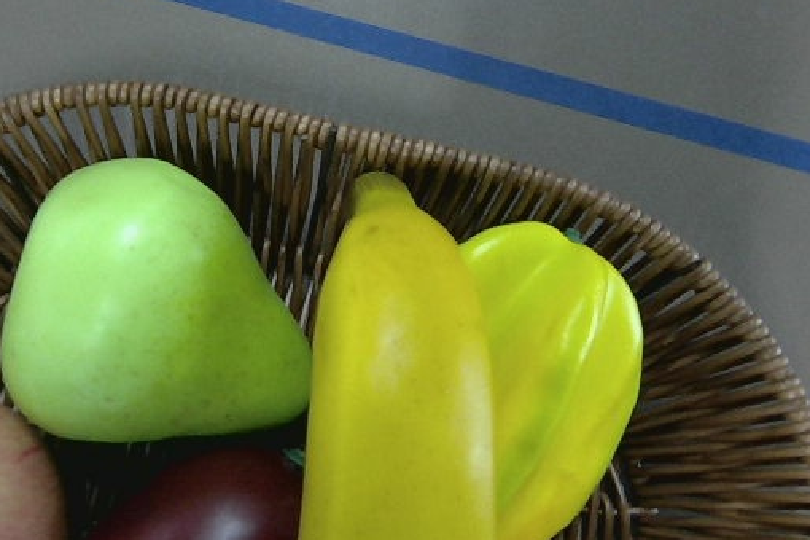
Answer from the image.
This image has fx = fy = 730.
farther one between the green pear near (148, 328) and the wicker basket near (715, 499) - The wicker basket.
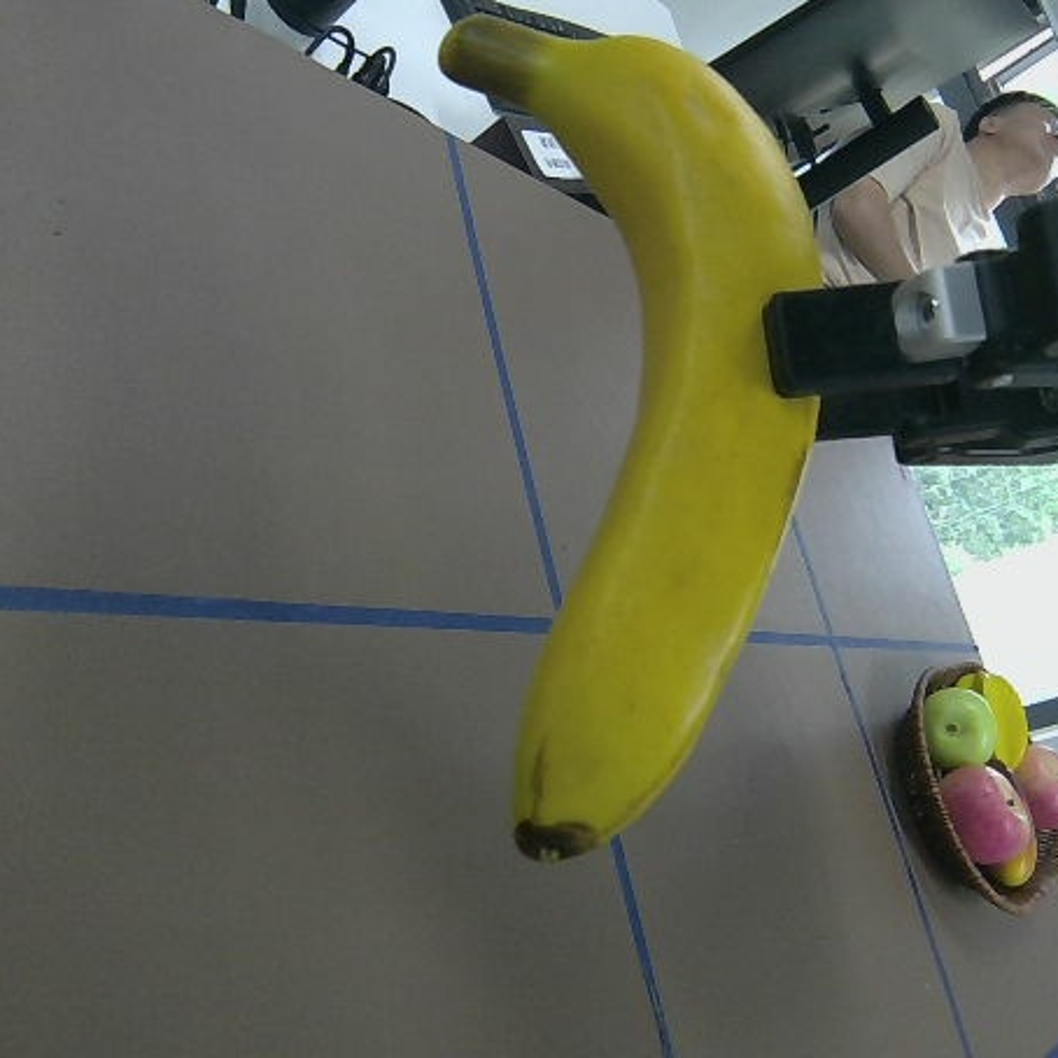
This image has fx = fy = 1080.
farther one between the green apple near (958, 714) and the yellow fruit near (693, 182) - The green apple.
